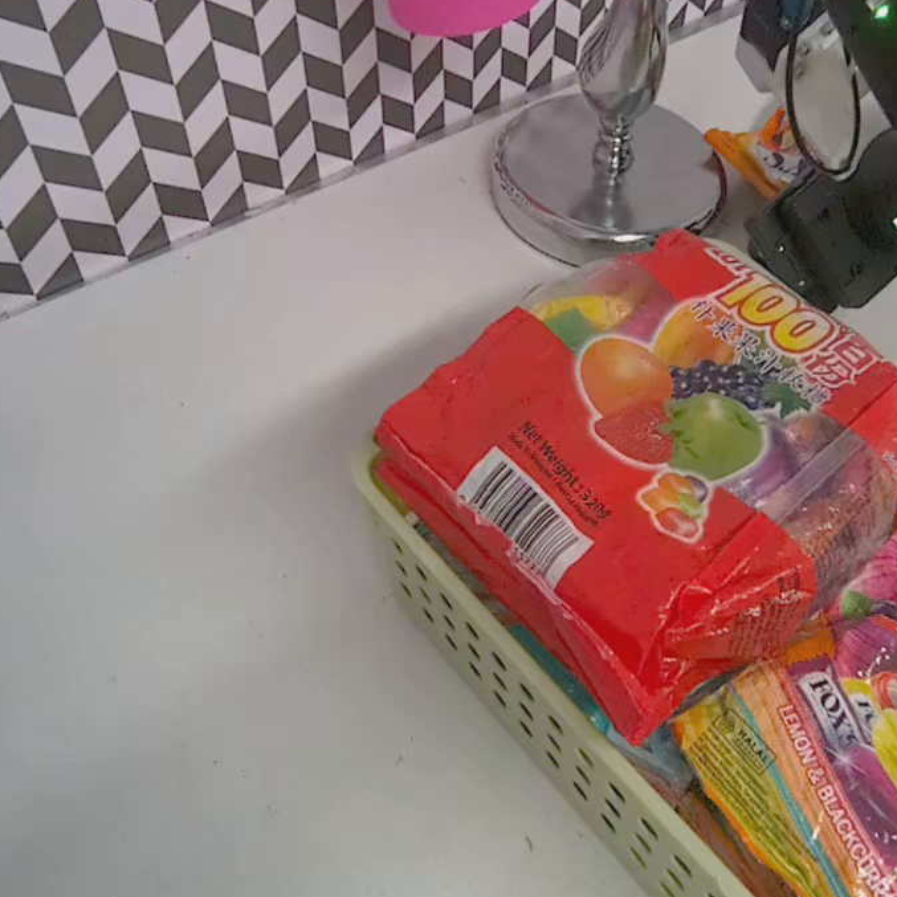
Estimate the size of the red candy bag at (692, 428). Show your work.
Real size ≈ 16.1 cm
Endpoints: (505, 604), (818, 311)
Apparent size = sqrt((818 - 505)^2 + (604 - 311)^2) = 429 px
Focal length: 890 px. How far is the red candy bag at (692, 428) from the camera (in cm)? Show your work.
Depth = focal length * real size / apparent size = 890 * 16.1 / 429 = 33.4 cm
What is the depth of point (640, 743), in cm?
28.0
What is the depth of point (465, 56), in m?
0.587
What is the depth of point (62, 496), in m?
0.408
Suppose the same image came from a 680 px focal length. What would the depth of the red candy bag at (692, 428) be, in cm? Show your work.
Depth = focal length * real size / apparent size = 680 * 16.1 / 429 = 25.5 cm
